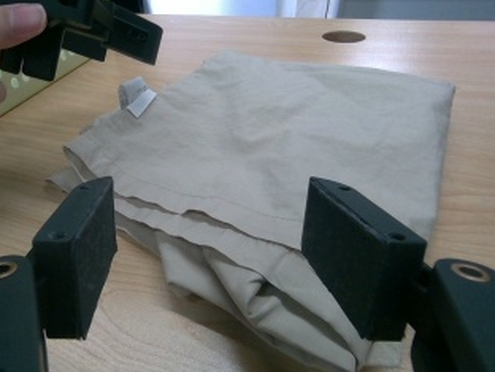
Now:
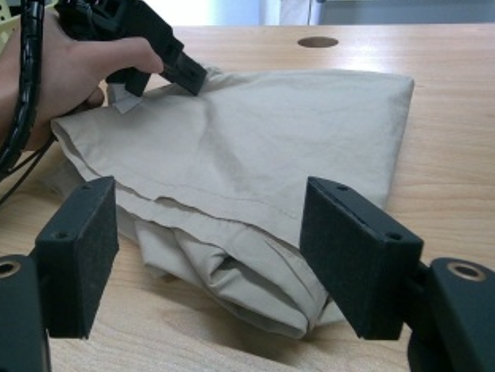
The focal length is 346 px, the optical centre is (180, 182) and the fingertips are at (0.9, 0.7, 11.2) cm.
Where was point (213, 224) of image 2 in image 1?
[250, 245]
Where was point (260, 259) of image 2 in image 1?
[307, 291]
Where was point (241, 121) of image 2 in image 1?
[273, 123]
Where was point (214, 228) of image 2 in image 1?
[252, 249]
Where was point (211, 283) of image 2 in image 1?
[249, 314]
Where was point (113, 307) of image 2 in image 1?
[134, 314]
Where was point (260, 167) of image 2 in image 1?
[299, 180]
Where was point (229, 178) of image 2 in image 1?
[265, 192]
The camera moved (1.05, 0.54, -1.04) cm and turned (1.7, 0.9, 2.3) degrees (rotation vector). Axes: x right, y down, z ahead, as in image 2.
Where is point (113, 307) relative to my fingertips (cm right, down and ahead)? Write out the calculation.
Match in image 1: (134, 314)
Lens distortion: small
Corrected for the turn = (134, 314) rotated by (-1.7, -0.9, -2.3) degrees = (133, 328)
Parallax in y = 328 − 307 = 21 px
Pixels from centre = 328 − 182 = 146 px
Depth = (focal length × move down − pixels from centre × move ahead) / parallax = (346 × 0.54 − 146 × (-1.04)) / 21 = (186.84 − (-151.84)) / 21 = 338.68 / 21 = 16.1 cm
Right of the camera = (x − centre x) × depth / focal length = (113 − 180) × 16.1 / 346 = -3.1 cm
Down from the camera = (y − centre y) × depth / focal length = (307 − 182) × 16.1 / 346 = 5.8 cm
Offset = (right, down, depth) − fingertips = (-3.1, 5.8, 16.1) − (0.9, 0.7, 11.2) = (-4.0, 5.1, 4.9) cm
Is that point where the fingertips would close? no
